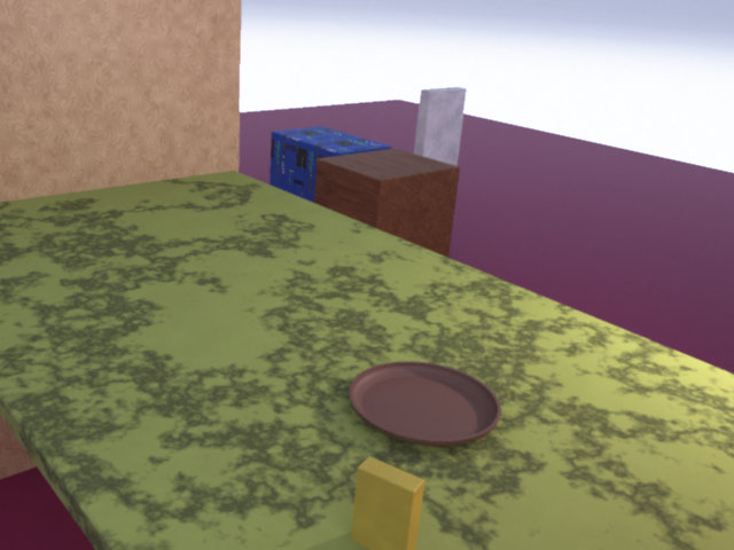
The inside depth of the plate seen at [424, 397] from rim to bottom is 0.5 in.
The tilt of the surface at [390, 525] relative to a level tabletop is 90 degrees.
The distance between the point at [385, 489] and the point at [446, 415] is 9.2 in.
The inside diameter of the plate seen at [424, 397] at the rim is 6.1 in.
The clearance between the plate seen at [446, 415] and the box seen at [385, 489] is 4.9 in.
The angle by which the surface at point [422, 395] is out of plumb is 90 degrees.
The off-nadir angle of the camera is 68 degrees.
